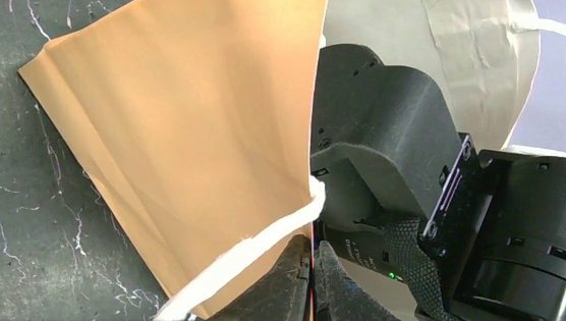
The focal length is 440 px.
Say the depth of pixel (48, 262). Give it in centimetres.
31.5 centimetres
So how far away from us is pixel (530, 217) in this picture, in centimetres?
15.7 centimetres
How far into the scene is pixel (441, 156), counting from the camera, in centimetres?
15.7 centimetres
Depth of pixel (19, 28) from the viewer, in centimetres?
30.7 centimetres
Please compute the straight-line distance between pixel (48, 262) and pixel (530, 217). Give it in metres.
0.306 metres
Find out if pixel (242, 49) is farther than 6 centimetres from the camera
yes
